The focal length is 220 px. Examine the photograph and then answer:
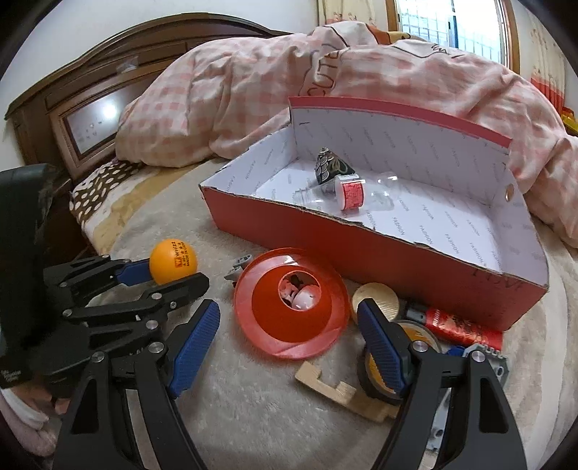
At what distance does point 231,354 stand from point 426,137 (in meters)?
0.26

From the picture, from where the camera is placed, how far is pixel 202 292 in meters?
0.15

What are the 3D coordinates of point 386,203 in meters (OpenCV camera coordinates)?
(0.095, -0.039, 0.200)

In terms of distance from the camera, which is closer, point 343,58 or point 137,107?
point 343,58

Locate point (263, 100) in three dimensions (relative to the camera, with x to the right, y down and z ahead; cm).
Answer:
(-3.6, -20.0, 26.5)

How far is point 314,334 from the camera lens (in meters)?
0.12

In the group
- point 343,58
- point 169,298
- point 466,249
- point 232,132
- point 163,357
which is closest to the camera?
point 163,357

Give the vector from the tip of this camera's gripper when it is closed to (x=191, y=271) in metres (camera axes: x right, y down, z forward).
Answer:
(-0.072, -0.016, 0.021)

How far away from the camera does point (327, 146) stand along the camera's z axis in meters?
0.26

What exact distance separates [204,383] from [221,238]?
0.13m

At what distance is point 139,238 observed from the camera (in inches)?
8.37

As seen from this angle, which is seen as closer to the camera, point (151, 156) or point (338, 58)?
point (338, 58)

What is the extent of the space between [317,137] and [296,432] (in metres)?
0.29

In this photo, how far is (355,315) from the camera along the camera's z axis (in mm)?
121

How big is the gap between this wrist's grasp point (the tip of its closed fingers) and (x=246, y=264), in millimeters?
38

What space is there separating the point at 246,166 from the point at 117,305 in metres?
0.18

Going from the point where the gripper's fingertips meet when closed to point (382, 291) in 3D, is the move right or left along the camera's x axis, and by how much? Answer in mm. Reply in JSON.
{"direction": "right", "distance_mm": 57}

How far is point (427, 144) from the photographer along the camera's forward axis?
0.19 metres

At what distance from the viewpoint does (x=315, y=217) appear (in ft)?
0.41

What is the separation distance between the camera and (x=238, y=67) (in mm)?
248

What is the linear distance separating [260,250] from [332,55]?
275 millimetres

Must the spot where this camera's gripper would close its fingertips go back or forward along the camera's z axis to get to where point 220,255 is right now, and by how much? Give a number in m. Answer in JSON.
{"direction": "forward", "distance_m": 0.054}

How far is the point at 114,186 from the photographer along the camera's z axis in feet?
1.27

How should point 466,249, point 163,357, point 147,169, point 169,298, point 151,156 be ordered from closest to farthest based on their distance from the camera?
point 163,357 → point 169,298 → point 466,249 → point 151,156 → point 147,169

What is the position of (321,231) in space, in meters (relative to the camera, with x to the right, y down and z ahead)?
(0.019, -0.007, 0.132)

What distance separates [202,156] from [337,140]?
0.797 ft

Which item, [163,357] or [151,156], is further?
[151,156]
